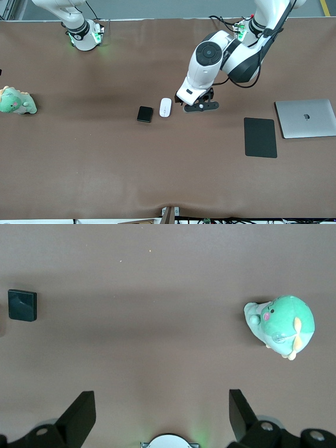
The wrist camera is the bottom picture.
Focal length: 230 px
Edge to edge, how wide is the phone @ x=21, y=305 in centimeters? 7.8 cm
